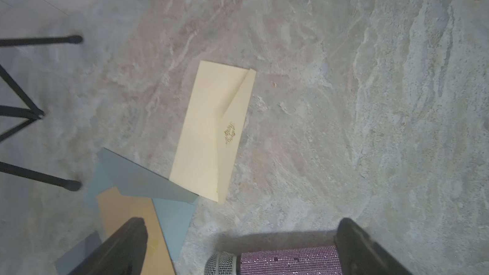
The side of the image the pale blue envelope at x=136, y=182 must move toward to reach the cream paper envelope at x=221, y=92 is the right.
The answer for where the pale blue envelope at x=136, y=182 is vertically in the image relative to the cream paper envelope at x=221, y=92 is down.
